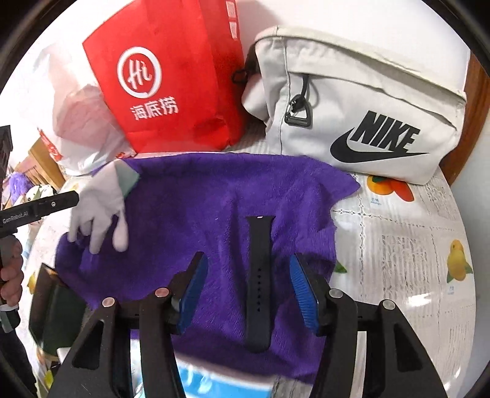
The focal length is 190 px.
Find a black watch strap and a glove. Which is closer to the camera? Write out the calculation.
Black watch strap: at (259, 328), depth ≈ 13.2 cm
Glove: at (103, 197), depth ≈ 19.1 cm
Comparison: 13.2 < 19.1
Closer: black watch strap
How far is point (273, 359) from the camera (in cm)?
10.6
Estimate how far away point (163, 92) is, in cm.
20.4
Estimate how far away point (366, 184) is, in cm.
22.2
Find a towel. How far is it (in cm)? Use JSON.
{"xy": [187, 203], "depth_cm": 22.5}
